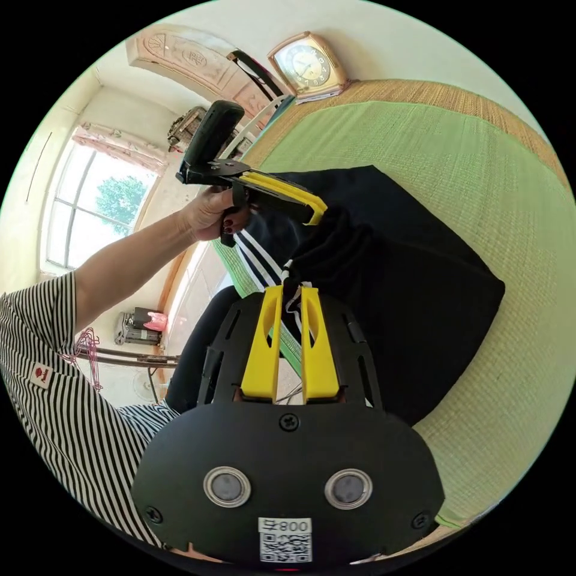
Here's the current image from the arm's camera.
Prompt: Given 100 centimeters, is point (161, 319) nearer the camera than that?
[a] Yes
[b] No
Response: [b]

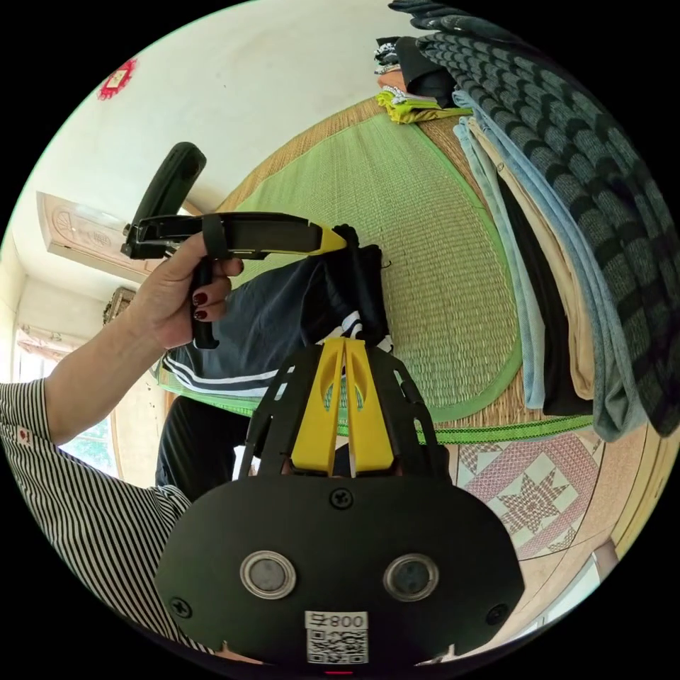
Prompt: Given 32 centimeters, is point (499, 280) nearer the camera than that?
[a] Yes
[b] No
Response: [a]

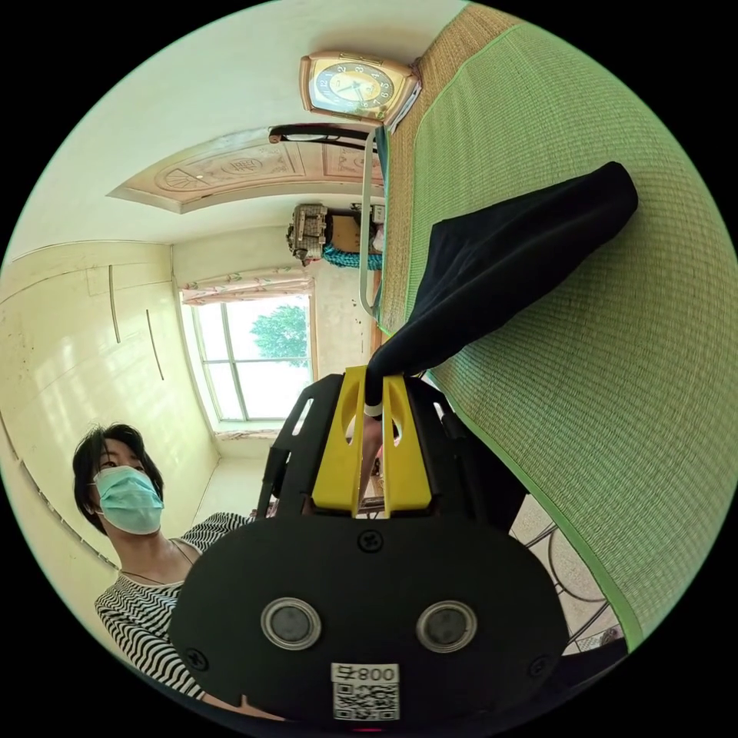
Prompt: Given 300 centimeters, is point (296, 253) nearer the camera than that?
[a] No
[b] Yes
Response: [b]

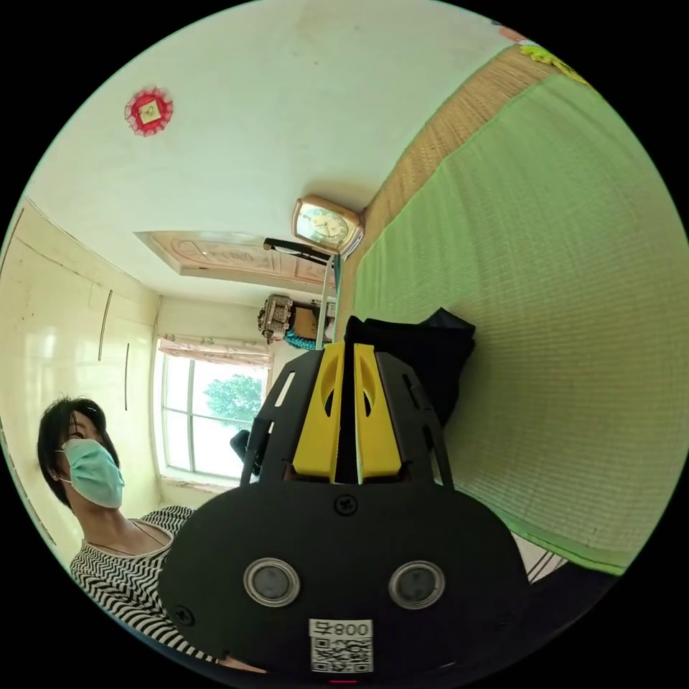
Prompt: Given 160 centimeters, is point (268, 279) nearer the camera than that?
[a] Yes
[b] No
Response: [b]

